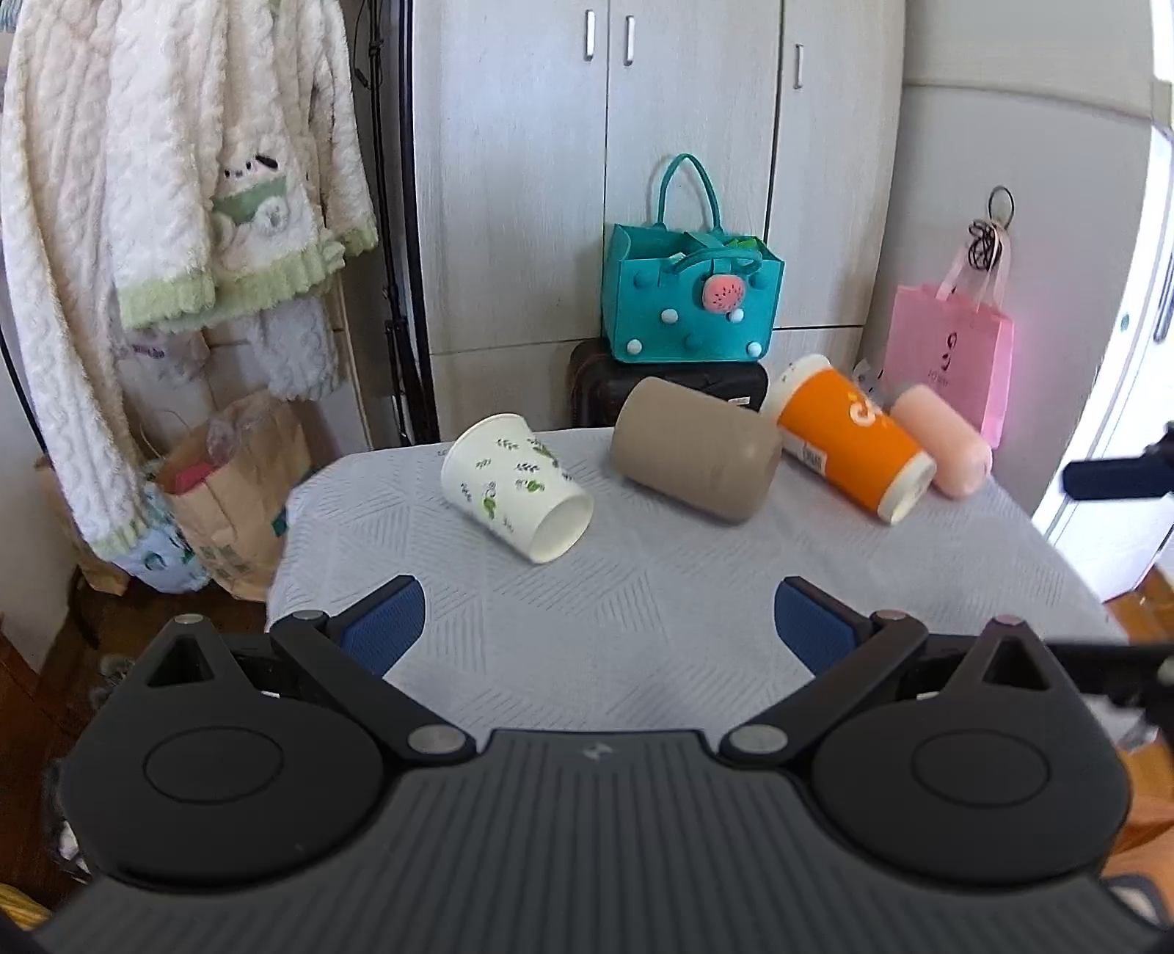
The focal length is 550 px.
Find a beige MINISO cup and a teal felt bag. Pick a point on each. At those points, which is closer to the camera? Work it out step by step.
Beige MINISO cup: at (706, 452), depth ≈ 34.4 cm
Teal felt bag: at (682, 296), depth ≈ 85.1 cm
Comparison: 34.4 < 85.1
Closer to the camera: beige MINISO cup
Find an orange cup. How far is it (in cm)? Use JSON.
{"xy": [833, 428], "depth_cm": 38.2}
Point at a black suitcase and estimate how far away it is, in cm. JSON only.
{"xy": [601, 382], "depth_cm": 91.6}
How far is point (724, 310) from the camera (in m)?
0.856
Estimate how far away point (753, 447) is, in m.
0.338
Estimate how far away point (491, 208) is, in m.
0.882
